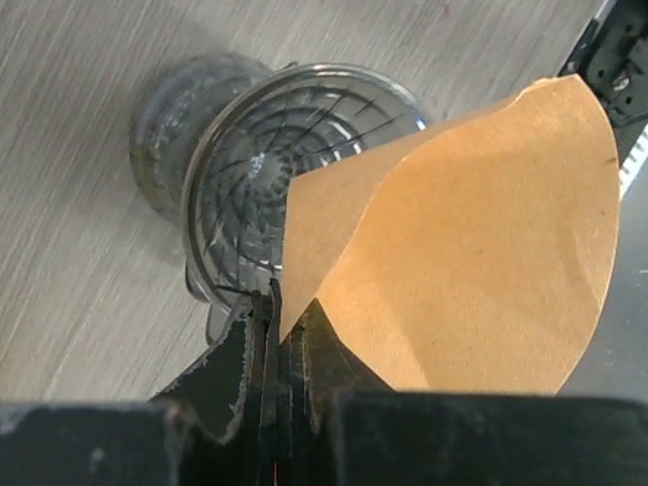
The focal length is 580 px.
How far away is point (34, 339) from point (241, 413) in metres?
0.333

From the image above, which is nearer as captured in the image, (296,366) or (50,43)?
(296,366)

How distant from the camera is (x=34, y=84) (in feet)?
1.012

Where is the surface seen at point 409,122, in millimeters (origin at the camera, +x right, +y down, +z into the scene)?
(31, -45, 215)

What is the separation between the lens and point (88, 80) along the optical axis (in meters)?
0.319

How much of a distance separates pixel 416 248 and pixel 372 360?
0.113 ft

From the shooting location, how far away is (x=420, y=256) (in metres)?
0.169

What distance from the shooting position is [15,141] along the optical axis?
31.4 cm

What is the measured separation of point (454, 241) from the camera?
0.547ft

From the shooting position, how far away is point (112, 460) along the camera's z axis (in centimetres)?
3.2

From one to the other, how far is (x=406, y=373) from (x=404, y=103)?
3.81 inches

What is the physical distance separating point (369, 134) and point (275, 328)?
0.441 feet

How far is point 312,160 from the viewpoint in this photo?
24.8 centimetres

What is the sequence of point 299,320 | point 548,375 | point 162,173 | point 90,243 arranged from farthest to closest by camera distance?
point 90,243 > point 162,173 > point 548,375 > point 299,320

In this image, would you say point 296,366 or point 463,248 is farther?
point 463,248

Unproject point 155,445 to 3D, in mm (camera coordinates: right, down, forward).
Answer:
(-10, 11, 32)

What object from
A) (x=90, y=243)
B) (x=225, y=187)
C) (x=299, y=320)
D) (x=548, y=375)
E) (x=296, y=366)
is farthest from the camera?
(x=90, y=243)

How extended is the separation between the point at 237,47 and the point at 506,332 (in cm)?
25.5

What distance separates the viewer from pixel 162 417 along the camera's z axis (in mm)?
33

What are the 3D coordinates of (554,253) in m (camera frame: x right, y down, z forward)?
(0.062, 0.003, 0.157)

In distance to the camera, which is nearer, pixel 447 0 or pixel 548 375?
pixel 548 375

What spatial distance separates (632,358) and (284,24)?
0.480m

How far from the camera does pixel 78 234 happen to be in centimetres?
34.3
